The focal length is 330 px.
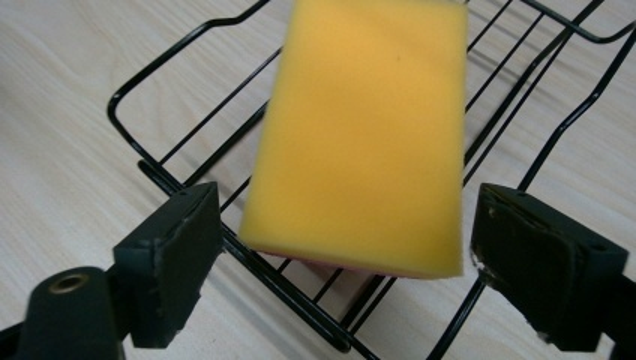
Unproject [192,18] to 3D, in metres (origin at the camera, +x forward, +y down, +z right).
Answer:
(0.212, -0.105, -0.082)

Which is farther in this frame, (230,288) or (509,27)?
(509,27)

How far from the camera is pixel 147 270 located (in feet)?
0.202

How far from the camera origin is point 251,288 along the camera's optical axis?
0.510 feet

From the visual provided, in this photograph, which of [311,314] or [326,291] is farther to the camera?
[326,291]

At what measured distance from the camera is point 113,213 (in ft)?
0.554

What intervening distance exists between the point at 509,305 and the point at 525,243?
0.106 metres

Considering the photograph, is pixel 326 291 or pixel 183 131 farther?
pixel 183 131

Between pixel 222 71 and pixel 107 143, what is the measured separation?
0.078 m

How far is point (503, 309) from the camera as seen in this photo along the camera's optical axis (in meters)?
0.155

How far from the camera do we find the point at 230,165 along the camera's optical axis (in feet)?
0.584

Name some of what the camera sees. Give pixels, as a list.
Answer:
- sponge (360, 135)

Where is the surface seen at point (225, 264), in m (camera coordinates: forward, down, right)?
(0.159, 0.042, -0.045)

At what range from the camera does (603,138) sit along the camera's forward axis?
0.188 metres

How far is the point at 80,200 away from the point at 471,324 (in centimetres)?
20.7

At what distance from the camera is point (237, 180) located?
17.5 cm

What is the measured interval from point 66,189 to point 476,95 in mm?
238

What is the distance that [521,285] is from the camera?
7.4 cm
